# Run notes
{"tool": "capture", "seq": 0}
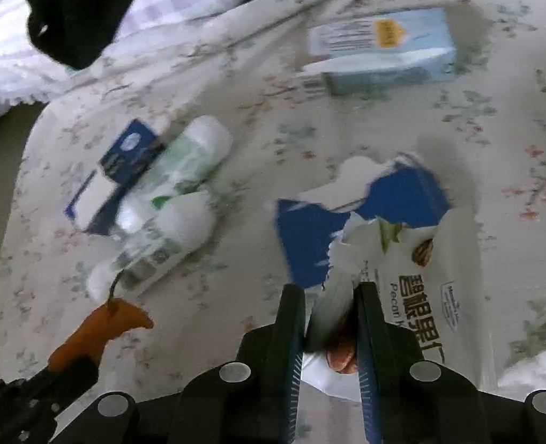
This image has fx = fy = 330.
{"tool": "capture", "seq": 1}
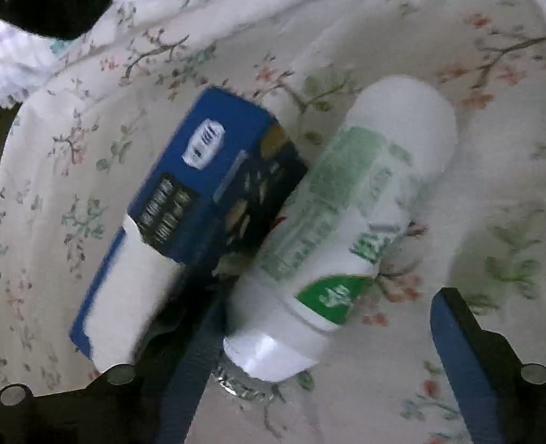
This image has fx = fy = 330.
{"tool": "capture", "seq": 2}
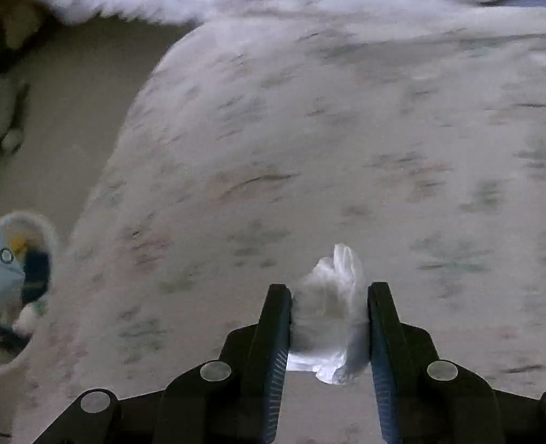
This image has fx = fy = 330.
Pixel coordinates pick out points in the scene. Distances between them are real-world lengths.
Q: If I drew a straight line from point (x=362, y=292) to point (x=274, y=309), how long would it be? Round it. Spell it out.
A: one inch
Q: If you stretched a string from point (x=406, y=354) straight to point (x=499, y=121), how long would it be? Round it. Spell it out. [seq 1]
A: three inches
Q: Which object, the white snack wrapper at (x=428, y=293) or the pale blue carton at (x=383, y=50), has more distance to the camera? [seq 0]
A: the pale blue carton
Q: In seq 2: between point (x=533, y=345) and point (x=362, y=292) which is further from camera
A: point (x=533, y=345)
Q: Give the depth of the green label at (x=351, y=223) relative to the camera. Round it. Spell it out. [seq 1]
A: four inches
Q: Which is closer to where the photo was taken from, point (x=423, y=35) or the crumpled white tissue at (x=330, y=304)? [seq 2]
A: the crumpled white tissue at (x=330, y=304)
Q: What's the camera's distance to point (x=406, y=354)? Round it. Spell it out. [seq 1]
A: four inches
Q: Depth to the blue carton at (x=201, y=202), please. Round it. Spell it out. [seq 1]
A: three inches
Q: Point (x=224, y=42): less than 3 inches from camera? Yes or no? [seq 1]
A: no
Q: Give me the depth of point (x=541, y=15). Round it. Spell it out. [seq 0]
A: eight inches
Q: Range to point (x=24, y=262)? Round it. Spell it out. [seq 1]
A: ten inches
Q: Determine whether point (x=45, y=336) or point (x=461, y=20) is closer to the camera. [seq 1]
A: point (x=461, y=20)
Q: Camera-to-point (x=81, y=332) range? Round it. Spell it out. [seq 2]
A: eleven inches
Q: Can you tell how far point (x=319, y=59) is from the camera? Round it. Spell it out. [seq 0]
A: nine inches
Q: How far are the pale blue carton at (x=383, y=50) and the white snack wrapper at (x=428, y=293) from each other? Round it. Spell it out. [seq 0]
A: seven inches
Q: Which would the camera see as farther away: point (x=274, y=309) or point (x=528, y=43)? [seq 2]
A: point (x=528, y=43)
